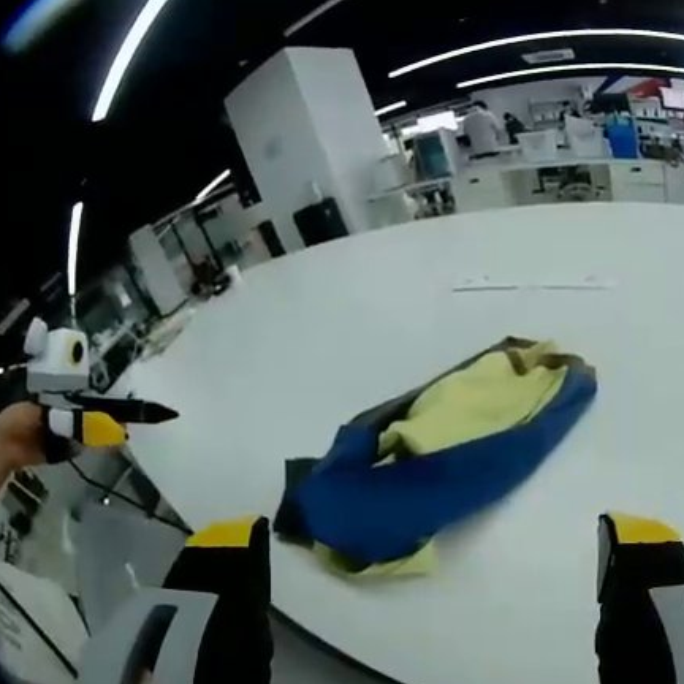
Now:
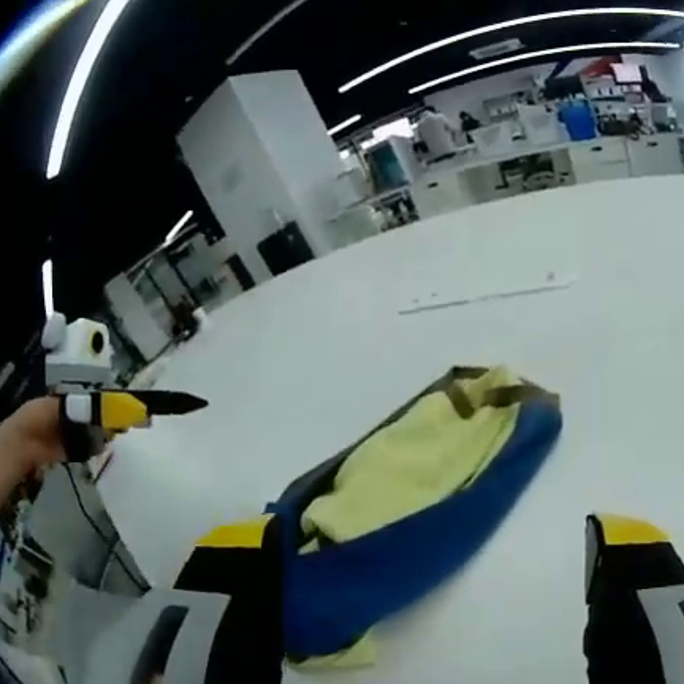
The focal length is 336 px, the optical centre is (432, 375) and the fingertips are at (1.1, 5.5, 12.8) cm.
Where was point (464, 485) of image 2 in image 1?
[523, 421]
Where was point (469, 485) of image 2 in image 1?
[527, 421]
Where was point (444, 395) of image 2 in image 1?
[504, 354]
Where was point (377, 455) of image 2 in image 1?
[451, 392]
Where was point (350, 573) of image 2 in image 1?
[415, 487]
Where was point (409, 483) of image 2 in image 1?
[477, 415]
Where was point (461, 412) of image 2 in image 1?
[517, 370]
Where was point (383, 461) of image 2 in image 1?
[456, 397]
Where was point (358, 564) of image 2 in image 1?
[424, 479]
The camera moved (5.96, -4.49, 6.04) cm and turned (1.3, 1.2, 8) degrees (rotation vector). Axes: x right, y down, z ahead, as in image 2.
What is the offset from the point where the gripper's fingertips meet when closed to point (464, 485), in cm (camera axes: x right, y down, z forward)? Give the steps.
Same point in image 1: (523, 421)
Lens distortion: small
With the camera's turn undone = (523, 421) rotated by (-1.3, -1.2, -8) degrees = (522, 416)
Parallax in y = 416 - 485 = -69 px
Pixels from centre = 416 - 375 = 41 px
Depth = (focal length * move down - pixels from centre * move ahead) / parallax = (336 * (-4.49) - 41 * 6.04) / (-69) = (-1508.64 - 247.64) / (-69) = -1756.28 / (-69) = 25.5 cm
Right of the camera ≈ 2.6 cm
Down from the camera ≈ 8.7 cm
Offset = (right, down, depth) - fingertips = (2.6, 8.7, 25.5) - (1.1, 5.5, 12.8) = (1.5, 3.2, 12.7) cm
If I closed now, would that point be between the fingertips? no
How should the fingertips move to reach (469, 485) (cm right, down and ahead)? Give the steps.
Same point in image 1: (527, 421)
Lens distortion: small
With the camera's turn undone = (527, 421) rotated by (-1.3, -1.2, -8) degrees = (526, 415)
Parallax in y = 415 - 485 = -70 px
Pixels from centre = 415 - 375 = 40 px
Depth = (focal length * move down - pixels from centre * move ahead) / parallax = (336 * (-4.49) - 40 * 6.04) / (-70) = (-1508.64 - 241.6) / (-70) = -1750.24 / (-70) = 25.0 cm
Right of the camera ≈ 2.9 cm
Down from the camera ≈ 8.5 cm
Offset = (right, down, depth) - fingertips = (2.9, 8.5, 25.0) - (1.1, 5.5, 12.8) = (1.8, 3.0, 12.2) cm
If I closed now, would that point be between the fingertips? no
